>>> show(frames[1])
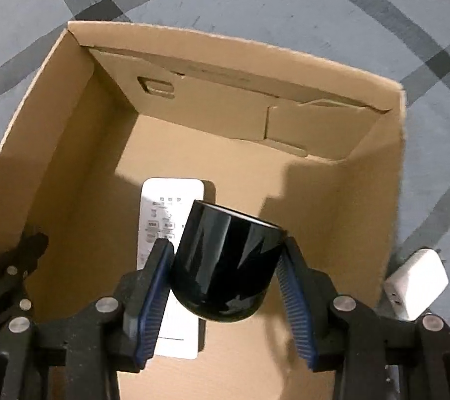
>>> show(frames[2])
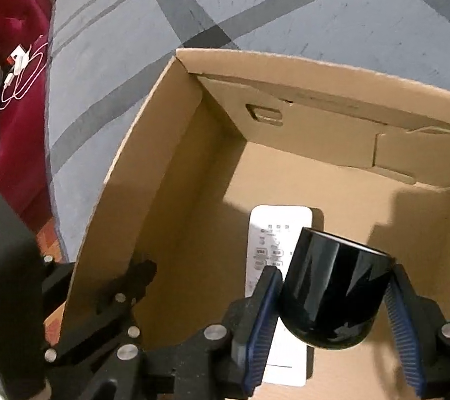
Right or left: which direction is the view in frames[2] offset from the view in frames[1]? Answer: left
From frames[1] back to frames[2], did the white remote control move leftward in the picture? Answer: no
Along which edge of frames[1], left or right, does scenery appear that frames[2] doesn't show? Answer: right
